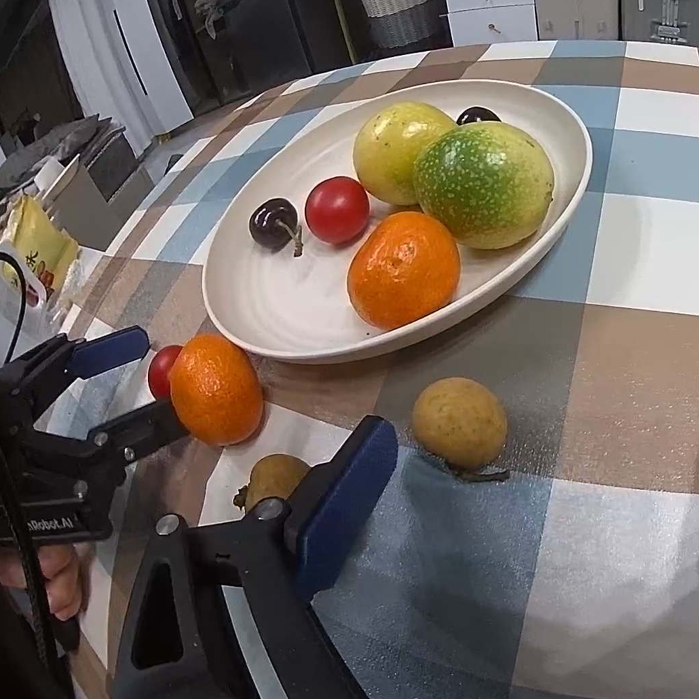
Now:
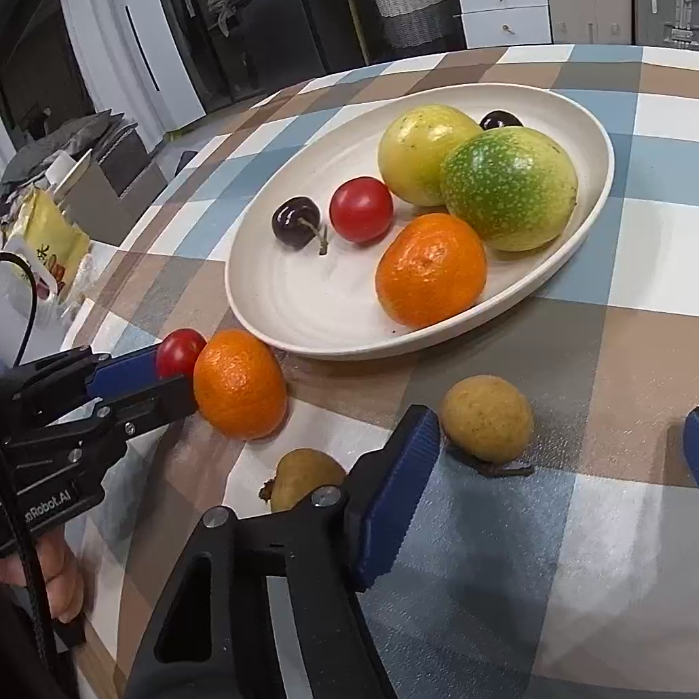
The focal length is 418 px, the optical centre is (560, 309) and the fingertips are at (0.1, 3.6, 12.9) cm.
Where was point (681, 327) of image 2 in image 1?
[662, 325]
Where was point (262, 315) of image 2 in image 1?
[239, 319]
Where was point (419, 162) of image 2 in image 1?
[393, 160]
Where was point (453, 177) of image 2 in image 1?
[425, 174]
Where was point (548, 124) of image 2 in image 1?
[526, 119]
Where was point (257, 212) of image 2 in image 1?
[235, 214]
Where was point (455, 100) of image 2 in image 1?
[433, 97]
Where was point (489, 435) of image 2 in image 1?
[459, 440]
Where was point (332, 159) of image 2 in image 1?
[311, 159]
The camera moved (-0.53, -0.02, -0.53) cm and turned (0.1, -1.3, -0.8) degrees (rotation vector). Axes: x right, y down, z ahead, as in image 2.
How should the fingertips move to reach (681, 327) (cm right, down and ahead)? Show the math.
In image 1: (662, 325)
Lens distortion: small
Without the rotation = (662, 325) rotated by (-0.1, 1.3, 0.8) degrees = (672, 327)
Disparity in x = 672 - 681 = -9 px, too small to triangulate
Depth ≈ 15.6 cm
Right of the camera = (x - centre x) × depth / focal length = (681 - 560) × 15.6 / 418 = 4.5 cm
Down from the camera = (y - centre y) × depth / focal length = (327 - 309) × 15.6 / 418 = 0.7 cm
From the fingertips = (right, down, depth) - fingertips = (4.5, 0.7, 15.6) - (0.1, 3.6, 12.9) = (4.4, -2.9, 2.7) cm
Between the fingers? no
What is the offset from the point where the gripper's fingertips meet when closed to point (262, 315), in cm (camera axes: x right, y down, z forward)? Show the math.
In image 1: (239, 319)
Lens distortion: too large to triangulate
Depth ≈ 15.4 cm
Right of the camera ≈ -13.5 cm
Down from the camera ≈ 0.3 cm
From the fingertips = (right, down, depth) - fingertips = (-13.5, 0.3, 15.4) - (0.1, 3.6, 12.9) = (-13.6, -3.3, 2.5) cm
Between the fingers? no
